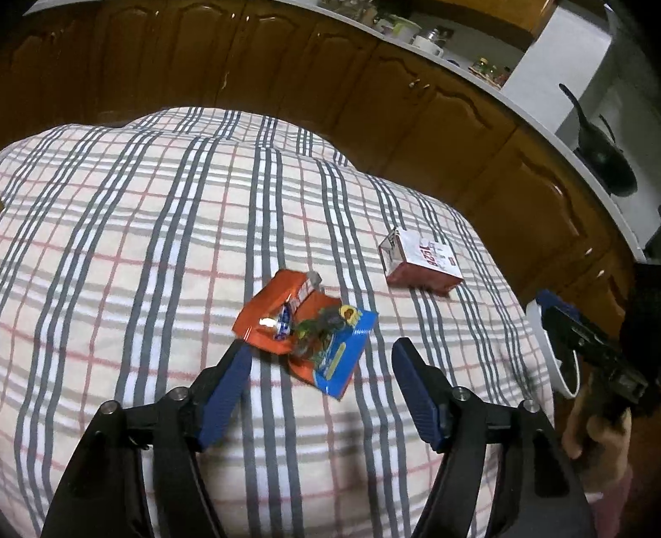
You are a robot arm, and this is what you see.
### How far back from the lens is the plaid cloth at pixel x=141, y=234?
It's about 16.4 centimeters away.

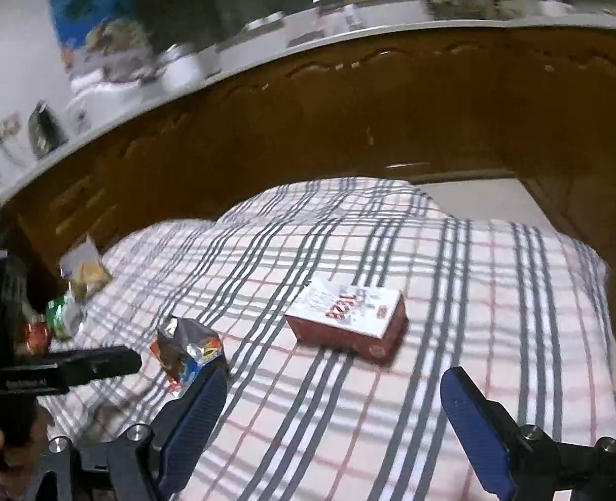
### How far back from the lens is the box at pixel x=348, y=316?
It's about 22.2 centimeters away.

